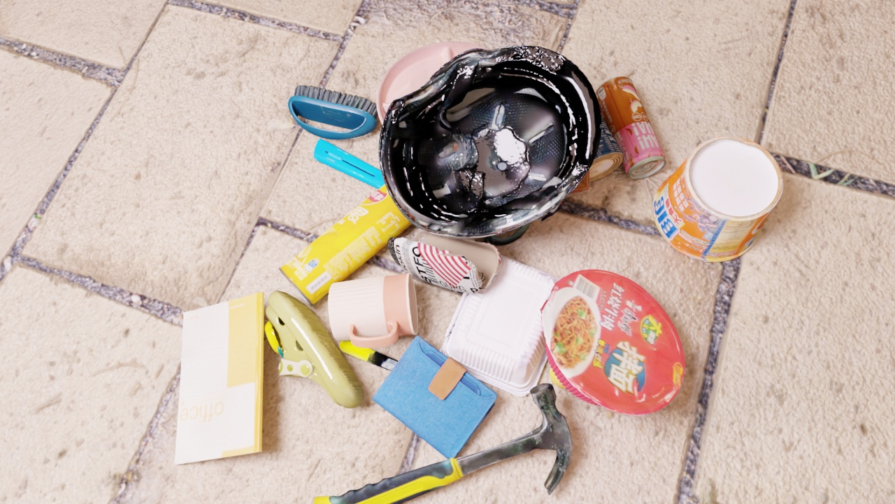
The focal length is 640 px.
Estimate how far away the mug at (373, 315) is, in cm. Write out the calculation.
Endpoints: (327, 310), (417, 310)
Real size ≈ 11.7 cm
Size in the image = 417 - 327 = 90 px
Distance = focal length × real size / size in the image = 640 × 11.7 / 90 = 83.2 cm
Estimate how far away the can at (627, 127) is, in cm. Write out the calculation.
Endpoints: (611, 78), (650, 176)
Real size ≈ 15.3 cm
Size in the image = √((650 - 611)² + (176 - 78)²) = 105 px
Distance = focal length × real size / size in the image = 640 × 15.3 / 105 = 93.3 cm
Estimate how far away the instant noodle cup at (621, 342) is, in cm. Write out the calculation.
Endpoints: (612, 272), (612, 411)
Real size ≈ 17.2 cm
Size in the image = 411 - 272 = 139 px
Distance = focal length × real size / size in the image = 640 × 17.2 / 139 = 79.2 cm
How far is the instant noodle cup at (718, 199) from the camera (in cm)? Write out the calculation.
Endpoints: (653, 198), (780, 198)
Real size ≈ 16.9 cm
Size in the image = 780 - 653 = 127 px
Distance = focal length × real size / size in the image = 640 × 16.9 / 127 = 85.2 cm
